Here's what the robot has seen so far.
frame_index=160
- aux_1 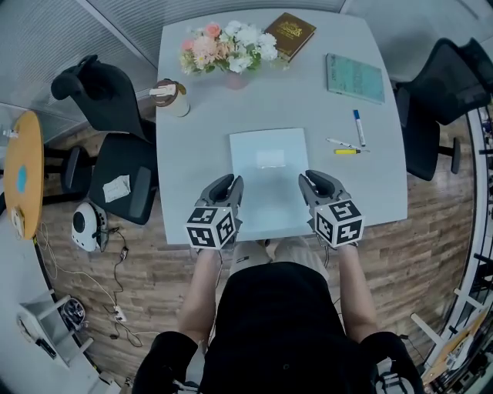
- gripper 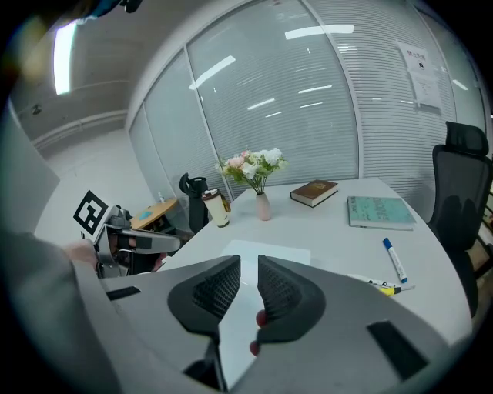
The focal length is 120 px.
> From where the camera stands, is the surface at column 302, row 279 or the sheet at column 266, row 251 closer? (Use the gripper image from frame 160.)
the surface at column 302, row 279
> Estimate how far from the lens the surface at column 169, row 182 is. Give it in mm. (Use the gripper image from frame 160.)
1606 mm
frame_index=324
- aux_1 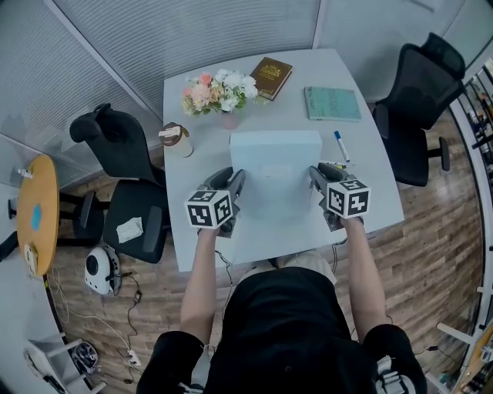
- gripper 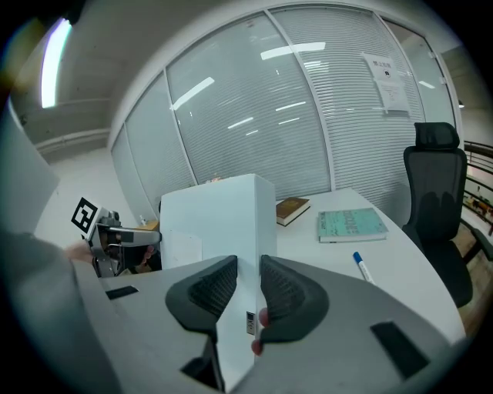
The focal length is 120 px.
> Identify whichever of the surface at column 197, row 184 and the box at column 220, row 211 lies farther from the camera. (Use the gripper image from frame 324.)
the surface at column 197, row 184
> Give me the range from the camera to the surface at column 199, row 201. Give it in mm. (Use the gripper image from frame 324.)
130 mm
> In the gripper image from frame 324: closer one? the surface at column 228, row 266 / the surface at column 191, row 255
the surface at column 228, row 266
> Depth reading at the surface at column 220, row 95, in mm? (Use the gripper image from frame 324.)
715 mm
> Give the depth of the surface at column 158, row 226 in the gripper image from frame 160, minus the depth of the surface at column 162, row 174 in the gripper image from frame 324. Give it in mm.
567 mm
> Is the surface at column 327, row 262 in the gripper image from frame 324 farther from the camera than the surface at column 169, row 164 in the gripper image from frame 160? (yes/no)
no
